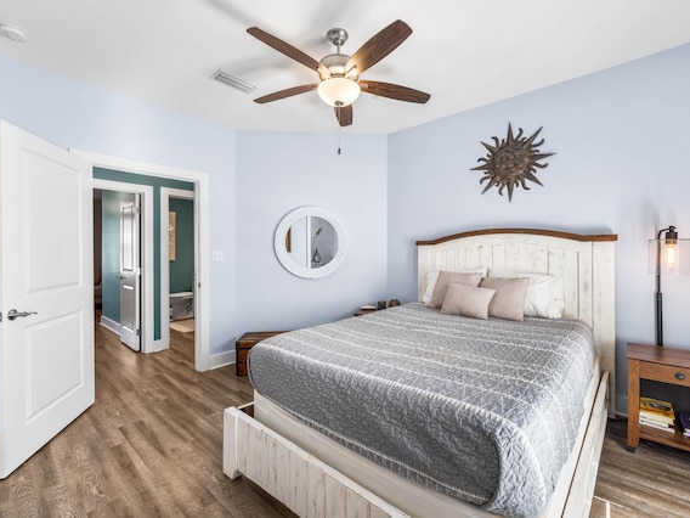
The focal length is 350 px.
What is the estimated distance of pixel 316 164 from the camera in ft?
13.4

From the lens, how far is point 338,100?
214 centimetres

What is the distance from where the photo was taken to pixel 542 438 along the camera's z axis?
1.14m

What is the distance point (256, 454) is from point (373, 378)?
0.81 m

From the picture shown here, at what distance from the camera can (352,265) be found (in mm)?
4191

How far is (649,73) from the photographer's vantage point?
8.06ft

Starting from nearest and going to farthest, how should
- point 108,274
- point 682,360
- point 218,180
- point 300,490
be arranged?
1. point 300,490
2. point 682,360
3. point 218,180
4. point 108,274

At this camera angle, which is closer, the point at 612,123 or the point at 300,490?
the point at 300,490

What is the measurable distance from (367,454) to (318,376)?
0.39 m

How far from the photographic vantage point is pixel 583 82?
2.75m

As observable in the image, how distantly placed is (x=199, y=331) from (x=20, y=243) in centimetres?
177

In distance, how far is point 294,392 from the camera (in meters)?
1.74

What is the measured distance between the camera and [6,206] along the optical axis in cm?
206

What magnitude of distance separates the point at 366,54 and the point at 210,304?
9.43 feet

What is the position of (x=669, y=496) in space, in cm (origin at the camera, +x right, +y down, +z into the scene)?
(166, 122, 172)

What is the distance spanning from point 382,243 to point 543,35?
253cm

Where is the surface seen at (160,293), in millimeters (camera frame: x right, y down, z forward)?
(-2287, 433, 4449)

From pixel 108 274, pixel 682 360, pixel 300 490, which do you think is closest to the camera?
pixel 300 490

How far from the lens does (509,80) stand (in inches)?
111

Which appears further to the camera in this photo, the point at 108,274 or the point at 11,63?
the point at 108,274

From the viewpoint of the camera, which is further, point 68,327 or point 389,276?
point 389,276

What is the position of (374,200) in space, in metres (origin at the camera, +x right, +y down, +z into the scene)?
(0.37, -0.71, 4.22)

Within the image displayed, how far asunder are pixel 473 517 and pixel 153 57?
3.19 m
